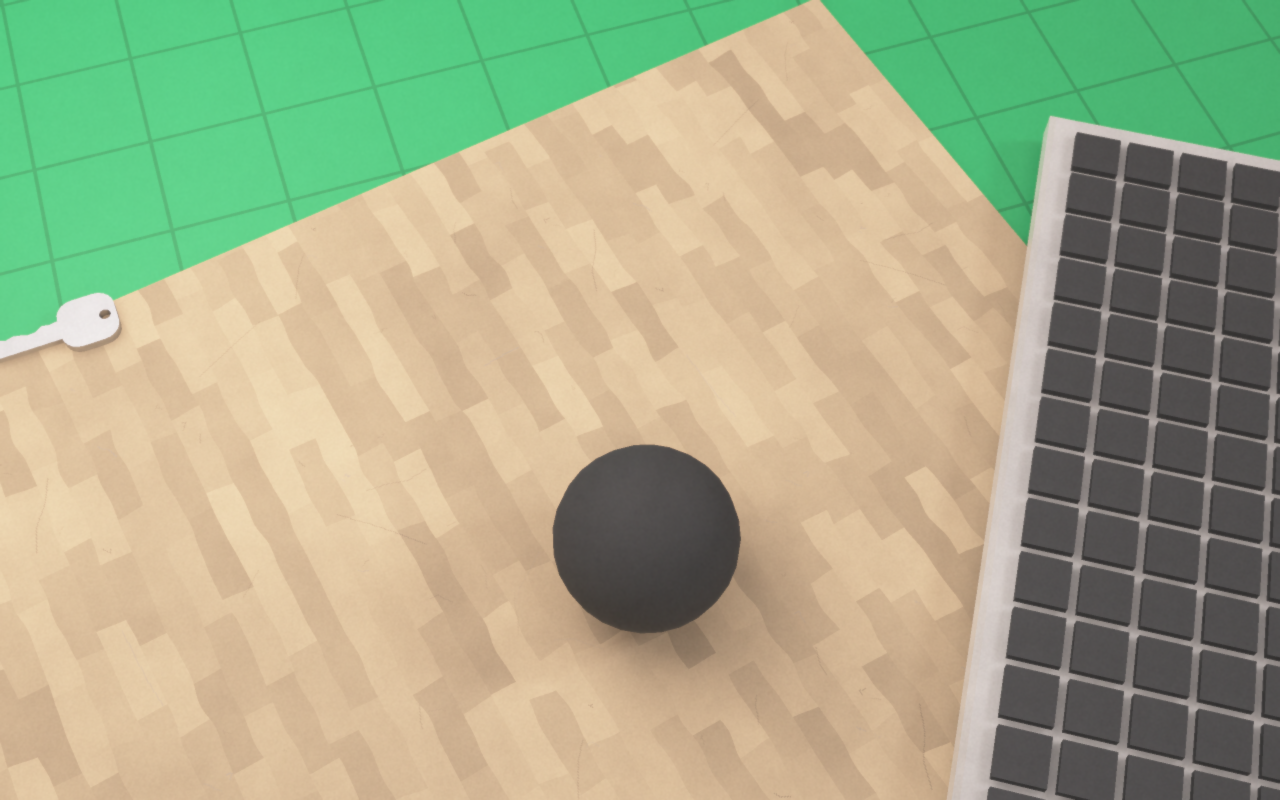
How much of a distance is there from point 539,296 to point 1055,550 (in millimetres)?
194

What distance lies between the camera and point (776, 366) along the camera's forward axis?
1.780 ft

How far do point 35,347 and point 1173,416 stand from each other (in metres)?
0.38

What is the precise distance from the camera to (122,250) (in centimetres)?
56.3

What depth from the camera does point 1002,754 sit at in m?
0.46

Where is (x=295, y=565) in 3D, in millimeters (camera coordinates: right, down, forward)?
(-109, 52, 503)

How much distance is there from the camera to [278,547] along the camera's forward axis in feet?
1.66

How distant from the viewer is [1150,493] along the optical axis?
50.4 centimetres

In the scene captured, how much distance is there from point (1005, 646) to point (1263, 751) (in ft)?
0.26

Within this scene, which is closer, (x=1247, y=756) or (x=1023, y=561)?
(x=1247, y=756)

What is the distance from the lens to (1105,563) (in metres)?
0.49

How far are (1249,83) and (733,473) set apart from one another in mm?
267

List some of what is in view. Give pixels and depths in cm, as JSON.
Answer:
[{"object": "ball", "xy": [646, 538], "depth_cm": 45.0}]

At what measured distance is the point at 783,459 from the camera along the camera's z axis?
52.5 centimetres

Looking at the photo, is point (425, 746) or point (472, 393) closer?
point (425, 746)

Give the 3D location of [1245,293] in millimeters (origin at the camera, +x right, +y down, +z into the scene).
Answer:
(208, -37, 544)

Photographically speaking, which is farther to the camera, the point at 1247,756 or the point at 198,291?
the point at 198,291

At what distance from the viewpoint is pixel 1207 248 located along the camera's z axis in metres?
0.55
